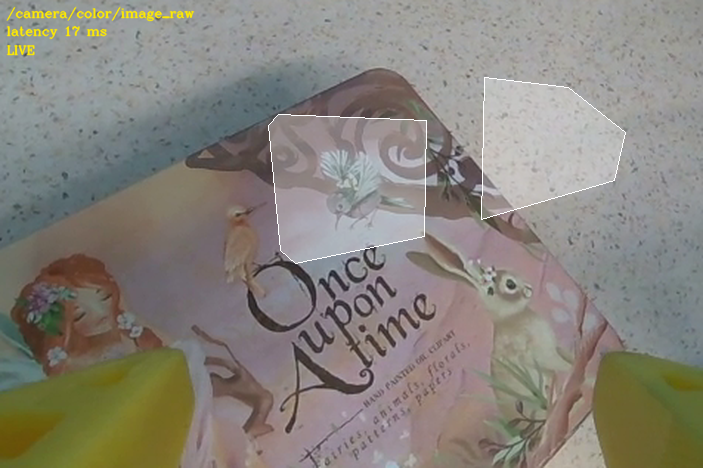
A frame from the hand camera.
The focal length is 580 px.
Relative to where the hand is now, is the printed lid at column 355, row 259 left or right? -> left
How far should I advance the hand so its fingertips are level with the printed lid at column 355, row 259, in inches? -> roughly 4.9 in
